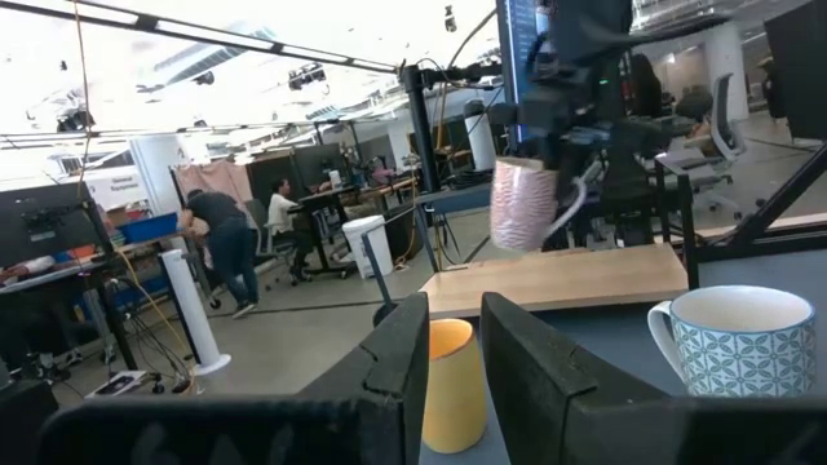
Query: How big is the gap between the gripper tips and the blue-flowered mug?
Result: About 202 mm
